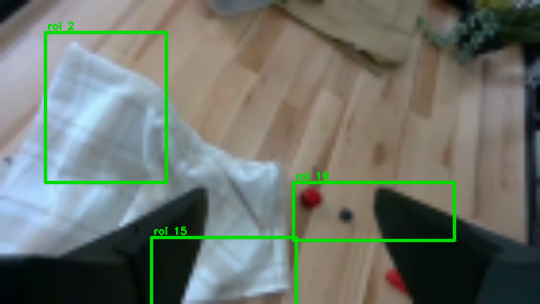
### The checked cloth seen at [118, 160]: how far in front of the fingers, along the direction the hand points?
12.7 centimetres along the approach axis.

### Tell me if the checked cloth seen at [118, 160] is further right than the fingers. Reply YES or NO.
NO.

